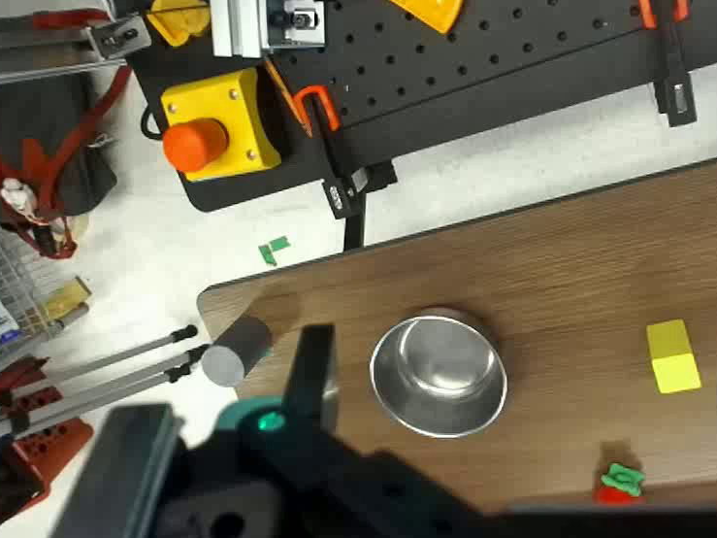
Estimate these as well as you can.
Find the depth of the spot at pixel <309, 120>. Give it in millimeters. Close to 578 mm.
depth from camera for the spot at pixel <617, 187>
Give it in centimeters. 55.7 cm.
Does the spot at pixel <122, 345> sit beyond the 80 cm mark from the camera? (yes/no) yes
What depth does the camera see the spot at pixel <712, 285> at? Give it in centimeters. 55.5 cm.
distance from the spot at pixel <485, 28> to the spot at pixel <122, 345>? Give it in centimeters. Roughly 137.1 cm in a straight line.
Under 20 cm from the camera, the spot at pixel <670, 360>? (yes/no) no
